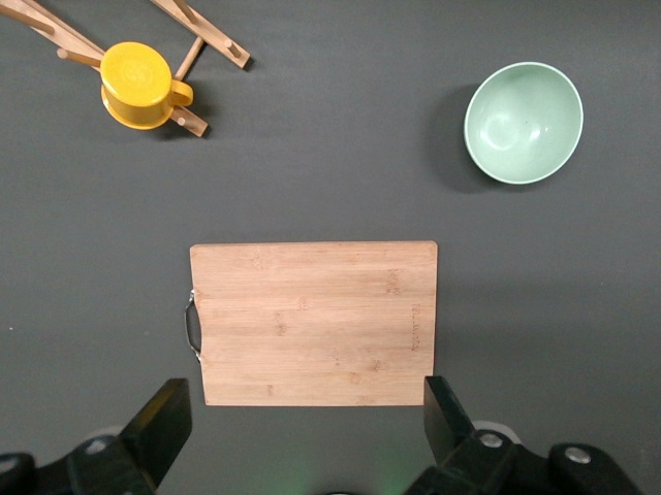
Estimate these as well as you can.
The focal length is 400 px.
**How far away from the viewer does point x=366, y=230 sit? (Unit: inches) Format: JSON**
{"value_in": 21.3}

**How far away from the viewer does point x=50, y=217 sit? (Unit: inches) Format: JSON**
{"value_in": 21.6}

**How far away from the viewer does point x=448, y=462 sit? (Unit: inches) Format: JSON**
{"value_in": 3.7}

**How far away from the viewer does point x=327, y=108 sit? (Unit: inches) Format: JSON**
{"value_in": 20.2}

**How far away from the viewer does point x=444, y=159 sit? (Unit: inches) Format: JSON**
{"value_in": 20.5}

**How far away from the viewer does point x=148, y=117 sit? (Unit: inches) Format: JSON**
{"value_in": 17.6}

